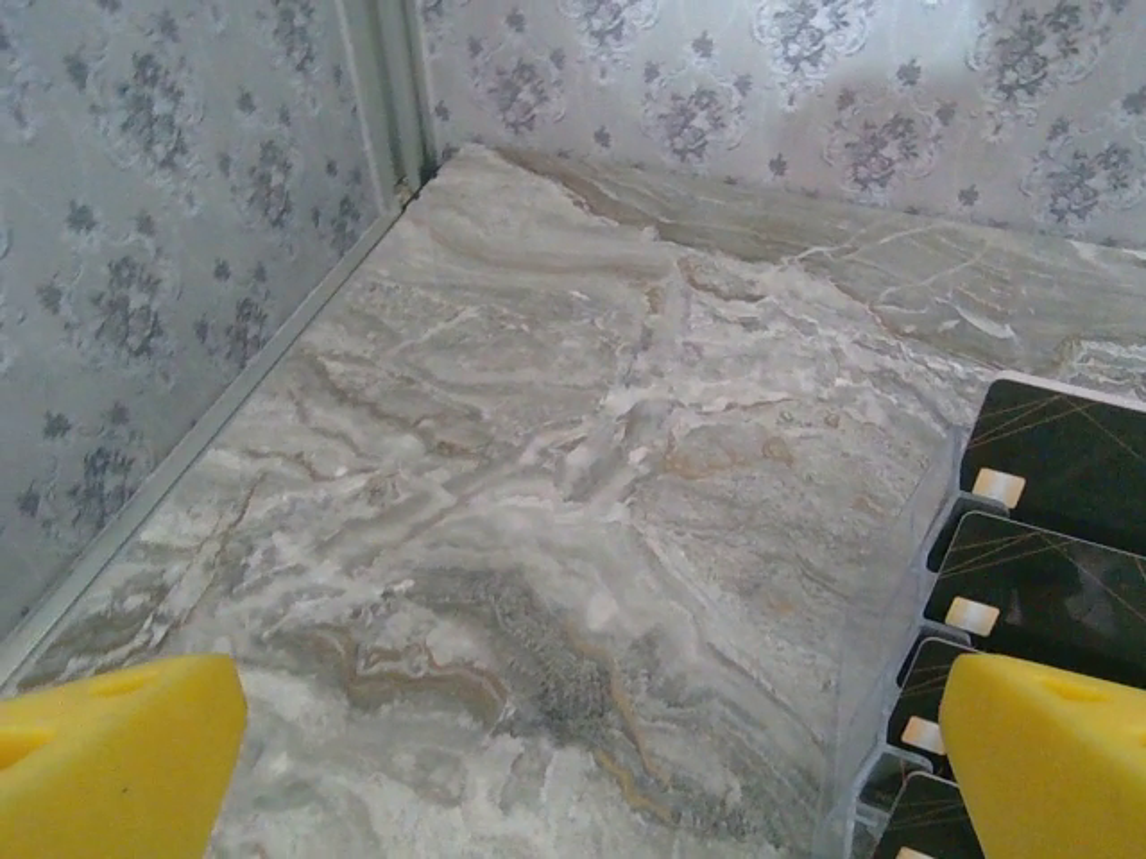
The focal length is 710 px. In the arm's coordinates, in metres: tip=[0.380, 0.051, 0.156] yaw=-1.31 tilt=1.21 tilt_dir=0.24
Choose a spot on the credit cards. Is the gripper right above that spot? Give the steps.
Credit cards: at (1051, 469)
Where the gripper would land: below the image
Gap right in the image ≈ 0.118 m
Gap up in the image ≈ 0.076 m
Image right, in the arm's axes = (cos(yaw), sin(yaw)) = (cos(-1.31), sin(-1.31)) = (0.258, -0.966)
Image up, in the arm's axes = (-sin(yaw), cos(yaw)) = (0.966, 0.258)
Move = gap right × image right + gap up × image up = 0.118 × (0.258, -0.966) + 0.076 × (0.966, 0.258) = (0.104, -0.094) m
Target = tip + move = (0.380, 0.051) + (0.104, -0.094) = (0.484, -0.043) m
Distance to move = √(0.104² + (-0.094)²) = 0.140 m
Lined up (within 0.02 m)? 0.140 ≥ 0.02, so no
